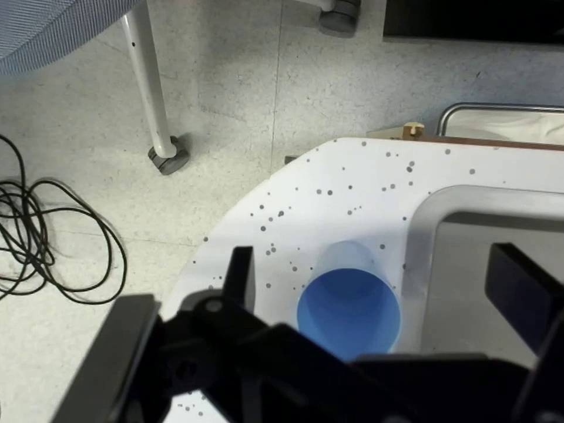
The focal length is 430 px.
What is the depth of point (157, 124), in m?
0.754
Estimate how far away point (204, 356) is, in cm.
10.0
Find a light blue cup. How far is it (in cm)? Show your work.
Location: (348, 307)
Edge pixels: (311, 282), (400, 326)
Span in the image = sqrt((400 - 311)^2 + (326 - 282)^2) = 99 px
Actual span: about 4.3 cm
Depth = focal length * actual span / span in the image = 430 * 4.3 / 99 = 18.7 cm
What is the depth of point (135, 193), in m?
0.905
